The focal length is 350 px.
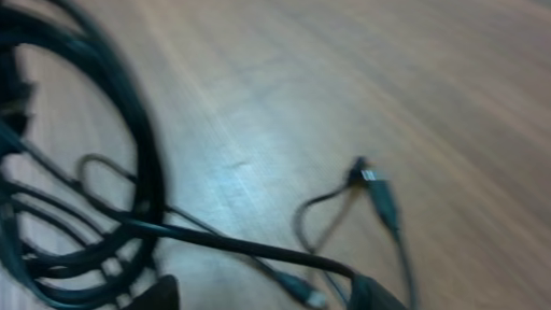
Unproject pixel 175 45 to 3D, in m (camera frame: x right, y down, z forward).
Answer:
(-0.105, -0.114, 0.366)

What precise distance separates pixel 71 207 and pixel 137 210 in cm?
15.5

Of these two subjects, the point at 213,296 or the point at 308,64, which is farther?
the point at 308,64

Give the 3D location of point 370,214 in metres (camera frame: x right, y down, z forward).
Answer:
(0.062, 0.039, 0.227)

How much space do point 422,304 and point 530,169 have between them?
133 mm

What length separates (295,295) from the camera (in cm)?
19.5

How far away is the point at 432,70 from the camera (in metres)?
0.321

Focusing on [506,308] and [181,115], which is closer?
[506,308]

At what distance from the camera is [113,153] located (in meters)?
0.272

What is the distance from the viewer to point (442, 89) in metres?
0.303

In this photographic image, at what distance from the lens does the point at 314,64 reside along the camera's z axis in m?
0.334

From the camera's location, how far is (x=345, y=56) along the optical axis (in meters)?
0.341

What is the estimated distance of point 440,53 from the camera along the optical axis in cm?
33.8

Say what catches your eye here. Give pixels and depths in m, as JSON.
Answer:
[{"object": "coil", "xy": [57, 240], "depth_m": 0.223}]

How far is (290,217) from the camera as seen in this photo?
228 mm

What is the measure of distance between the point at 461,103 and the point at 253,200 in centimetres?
19.1

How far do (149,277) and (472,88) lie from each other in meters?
0.294

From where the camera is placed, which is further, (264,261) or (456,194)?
(456,194)
